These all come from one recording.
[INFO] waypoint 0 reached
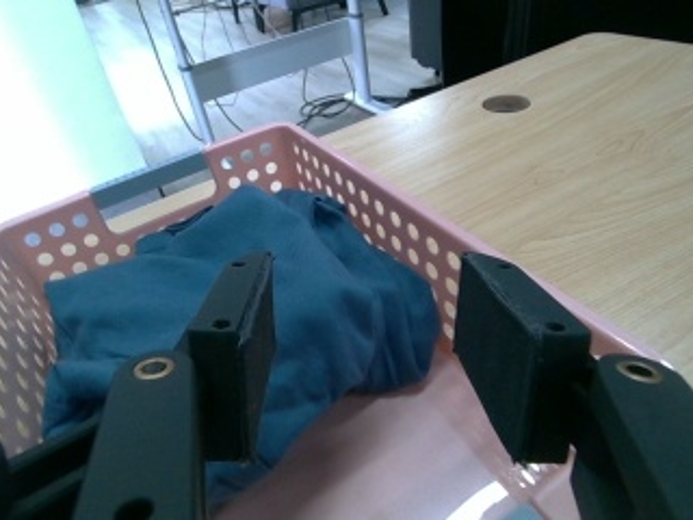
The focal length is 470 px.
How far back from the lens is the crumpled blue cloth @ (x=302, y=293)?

20.0 centimeters

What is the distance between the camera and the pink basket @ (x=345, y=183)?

28.8 centimeters

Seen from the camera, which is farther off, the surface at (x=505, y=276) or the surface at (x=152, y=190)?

the surface at (x=152, y=190)

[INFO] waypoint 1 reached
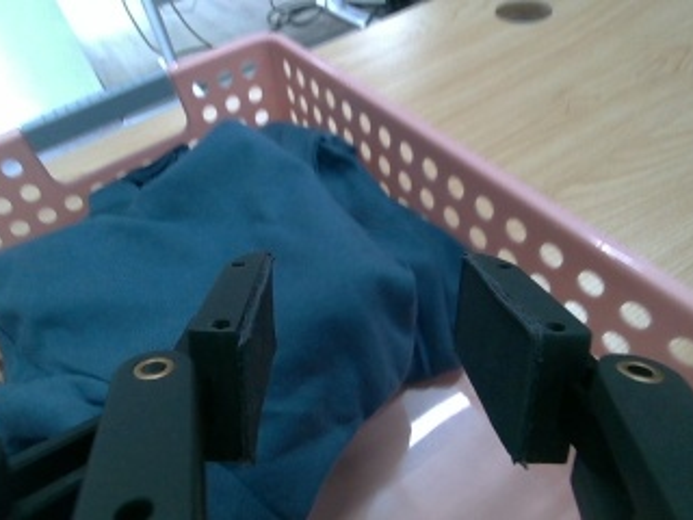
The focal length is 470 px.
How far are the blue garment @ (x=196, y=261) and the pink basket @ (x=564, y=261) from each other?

13.7 centimeters

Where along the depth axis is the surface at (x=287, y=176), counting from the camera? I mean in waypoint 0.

35.8 centimeters

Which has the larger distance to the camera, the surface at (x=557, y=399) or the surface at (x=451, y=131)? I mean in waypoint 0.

the surface at (x=451, y=131)

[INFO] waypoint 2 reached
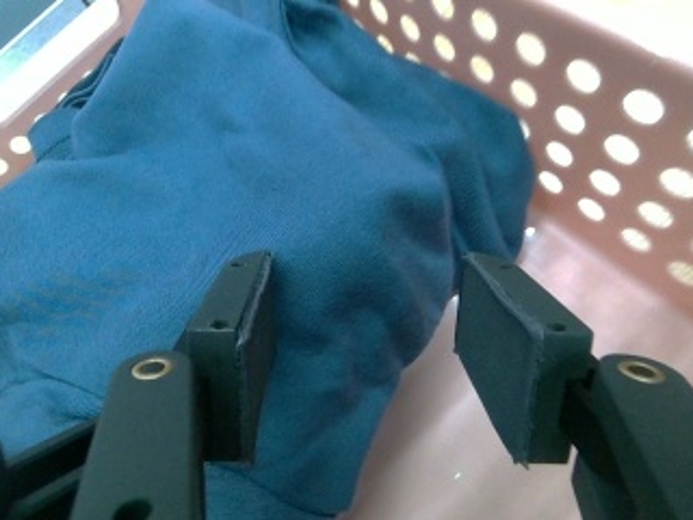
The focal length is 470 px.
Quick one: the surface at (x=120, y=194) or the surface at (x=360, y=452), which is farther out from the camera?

the surface at (x=120, y=194)

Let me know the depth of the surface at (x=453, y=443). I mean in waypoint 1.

18.8 centimeters

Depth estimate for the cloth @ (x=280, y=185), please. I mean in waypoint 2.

12.3 centimeters

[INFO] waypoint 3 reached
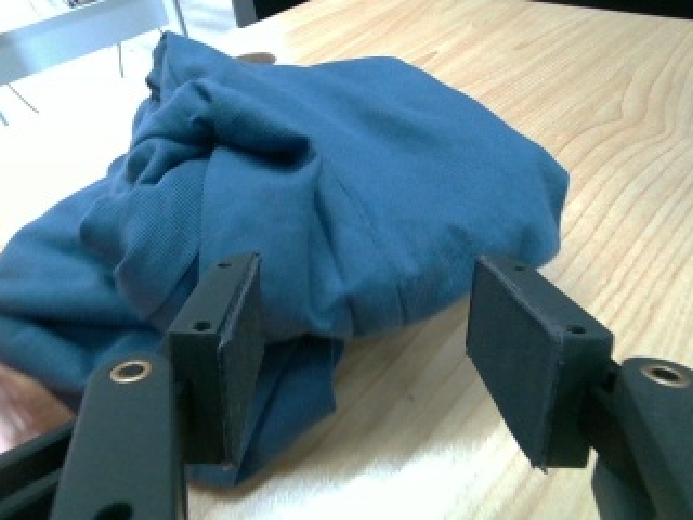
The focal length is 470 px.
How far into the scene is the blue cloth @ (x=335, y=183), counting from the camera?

14.4 centimeters

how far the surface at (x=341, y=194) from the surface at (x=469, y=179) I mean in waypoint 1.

6.6 centimeters

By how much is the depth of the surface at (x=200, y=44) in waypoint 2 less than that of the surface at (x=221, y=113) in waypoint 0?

216.0 centimeters

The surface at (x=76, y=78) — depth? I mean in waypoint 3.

207.6 centimeters

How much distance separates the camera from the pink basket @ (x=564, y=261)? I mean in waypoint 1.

15.6 centimeters

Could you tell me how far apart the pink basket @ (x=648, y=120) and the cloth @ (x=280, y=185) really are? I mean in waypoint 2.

8.7 centimeters

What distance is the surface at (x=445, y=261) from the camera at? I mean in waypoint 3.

13.9 centimeters

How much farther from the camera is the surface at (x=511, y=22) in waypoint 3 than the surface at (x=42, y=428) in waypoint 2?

34.2 centimeters

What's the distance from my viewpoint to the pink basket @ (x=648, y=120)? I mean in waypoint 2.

10.8 centimeters

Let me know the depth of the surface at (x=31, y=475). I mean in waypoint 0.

5.9 centimeters

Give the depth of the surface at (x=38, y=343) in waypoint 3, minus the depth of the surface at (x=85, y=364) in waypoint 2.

2.6 centimeters

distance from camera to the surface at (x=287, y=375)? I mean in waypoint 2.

10.5 centimeters

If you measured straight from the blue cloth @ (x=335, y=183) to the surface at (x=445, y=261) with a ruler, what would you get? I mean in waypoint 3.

4.1 centimeters

